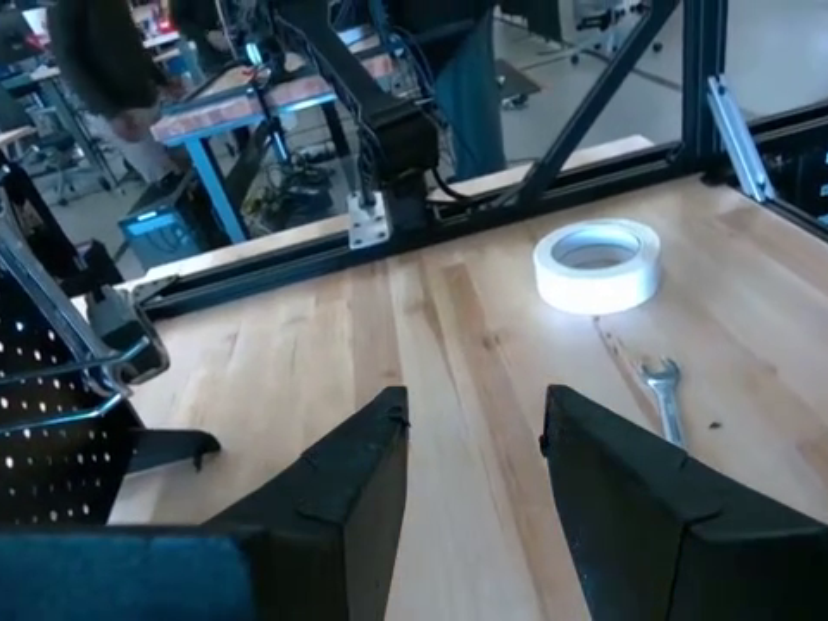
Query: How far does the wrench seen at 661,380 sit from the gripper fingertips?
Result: The fingertips are 0.341m from the wrench seen at 661,380.
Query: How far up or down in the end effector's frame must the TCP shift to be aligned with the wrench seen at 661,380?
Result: For the arm to point straight at the wrench seen at 661,380, its up/down shift in the tool frame is 0.130m down.
